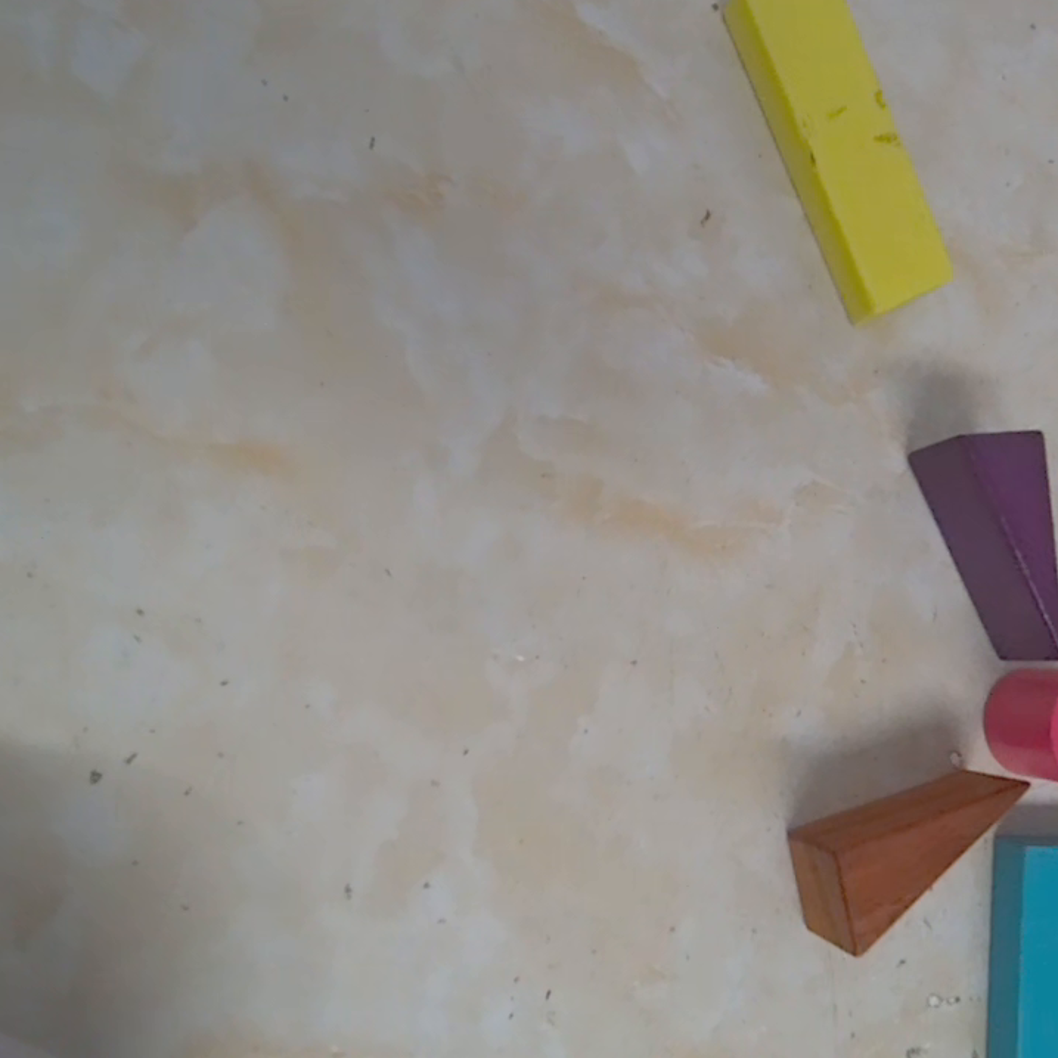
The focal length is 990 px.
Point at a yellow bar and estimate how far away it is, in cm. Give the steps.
Position in the image: (787, 14)
Edges: (784, 159), (890, 115)
Apparent size = sqrt((890 - 784)**2 + (159 - 115)**2) = 115 px
Actual size ~ 3.2 cm
Depth = focal length * actual size / apparent size = 990 * 3.2 / 115 = 27.5 cm
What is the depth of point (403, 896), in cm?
23.6
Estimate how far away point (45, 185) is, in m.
0.220
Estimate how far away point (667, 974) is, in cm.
25.5
